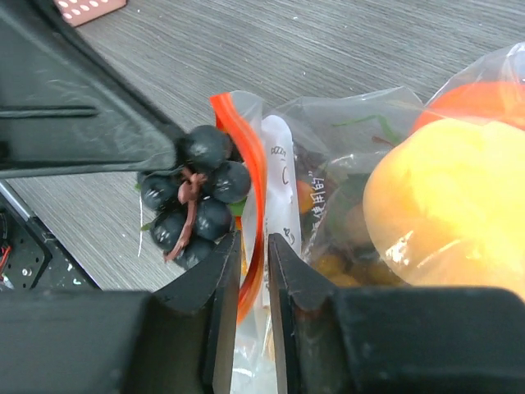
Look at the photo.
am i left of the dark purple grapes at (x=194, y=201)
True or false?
False.
